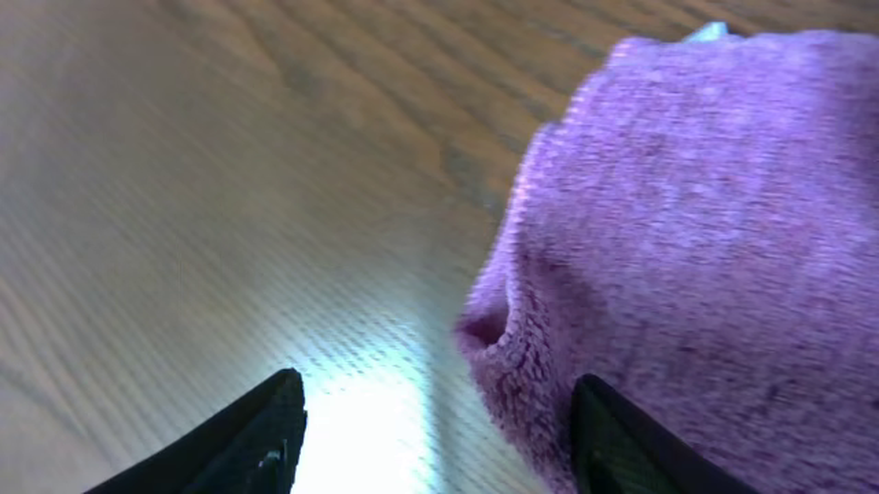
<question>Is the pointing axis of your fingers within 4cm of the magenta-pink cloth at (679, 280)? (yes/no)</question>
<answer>no</answer>
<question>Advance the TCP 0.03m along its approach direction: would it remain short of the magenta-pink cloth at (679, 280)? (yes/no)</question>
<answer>no</answer>
